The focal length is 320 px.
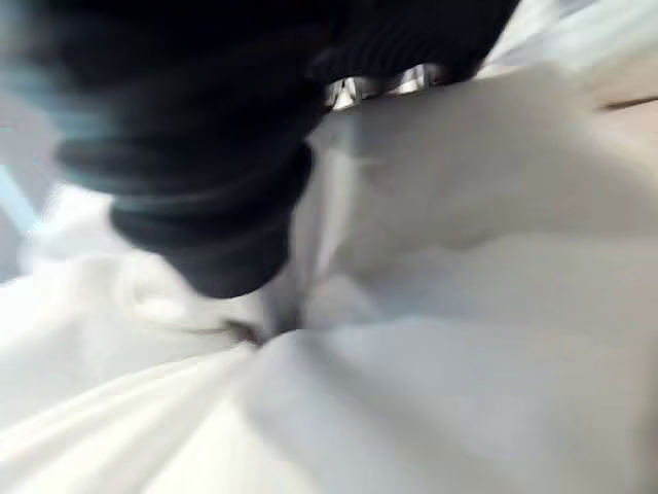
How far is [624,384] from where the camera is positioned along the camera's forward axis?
100 mm

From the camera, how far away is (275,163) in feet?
0.249

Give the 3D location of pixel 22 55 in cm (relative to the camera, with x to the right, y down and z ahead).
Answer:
(-5.0, -3.6, 5.5)

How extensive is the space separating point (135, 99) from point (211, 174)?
0.82 inches

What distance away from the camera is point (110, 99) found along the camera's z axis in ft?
0.204

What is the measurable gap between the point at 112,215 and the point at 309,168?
50mm

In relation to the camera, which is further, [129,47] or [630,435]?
[630,435]

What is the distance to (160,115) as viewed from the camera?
67mm

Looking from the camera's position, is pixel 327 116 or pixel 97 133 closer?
pixel 97 133

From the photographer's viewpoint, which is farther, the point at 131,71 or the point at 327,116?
the point at 327,116

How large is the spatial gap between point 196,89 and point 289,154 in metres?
0.023

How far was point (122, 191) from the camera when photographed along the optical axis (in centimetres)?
6.9

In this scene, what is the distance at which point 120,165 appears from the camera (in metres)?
0.076

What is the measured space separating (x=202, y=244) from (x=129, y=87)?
36 mm

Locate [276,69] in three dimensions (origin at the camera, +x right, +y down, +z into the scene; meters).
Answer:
(-0.008, -0.044, 0.074)

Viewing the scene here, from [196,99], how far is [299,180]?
2.8cm

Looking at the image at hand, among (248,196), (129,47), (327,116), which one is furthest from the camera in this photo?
(327,116)

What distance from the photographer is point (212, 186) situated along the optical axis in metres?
0.075

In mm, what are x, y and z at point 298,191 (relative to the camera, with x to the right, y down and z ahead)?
(-4, -18, 81)

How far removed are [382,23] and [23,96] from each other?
90mm

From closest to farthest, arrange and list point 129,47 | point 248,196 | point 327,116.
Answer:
point 129,47, point 248,196, point 327,116

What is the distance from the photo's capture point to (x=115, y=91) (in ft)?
0.201

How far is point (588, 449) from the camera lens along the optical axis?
0.091m
